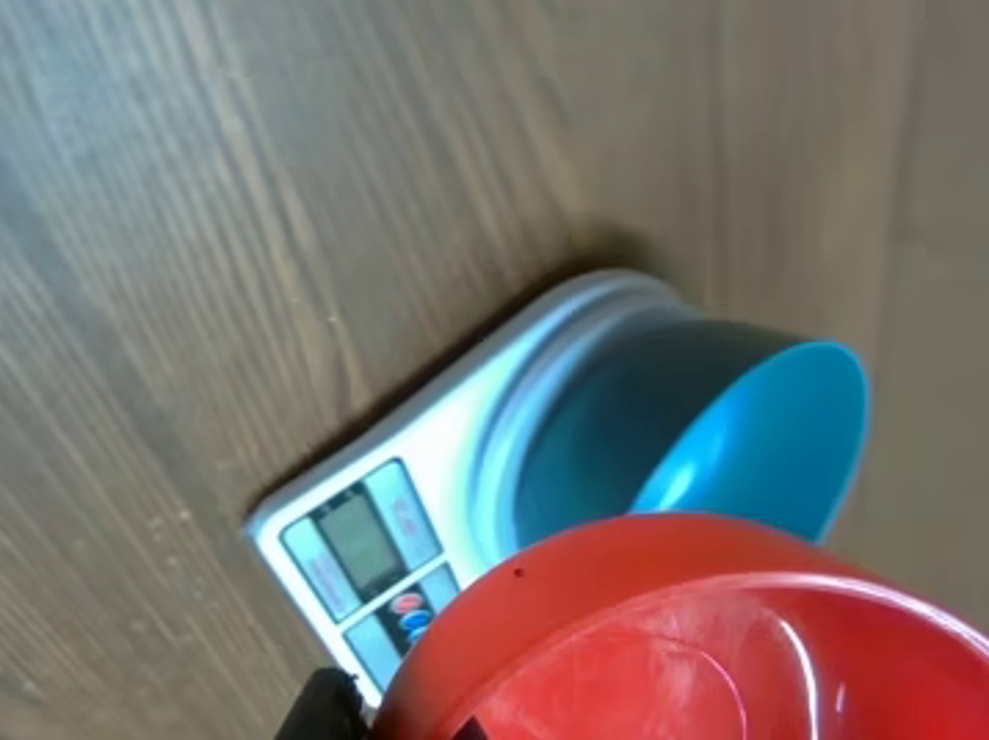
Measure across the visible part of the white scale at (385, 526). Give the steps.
True span: about 19.0 cm
Edge pixels: (307, 618), (616, 272)
Apparent span = sqrt((616 - 307)^2 + (618 - 272)^2) = 464 px
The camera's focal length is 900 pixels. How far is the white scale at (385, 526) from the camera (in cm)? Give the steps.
Depth = focal length * true span / apparent span = 900 * 19.0 / 464 = 36.9 cm
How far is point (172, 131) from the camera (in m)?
0.255
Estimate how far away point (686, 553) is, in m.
0.084
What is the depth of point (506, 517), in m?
0.368
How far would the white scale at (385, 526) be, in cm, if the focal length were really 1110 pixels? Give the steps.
Depth = focal length * true span / apparent span = 1110 * 19.0 / 464 = 45.5 cm
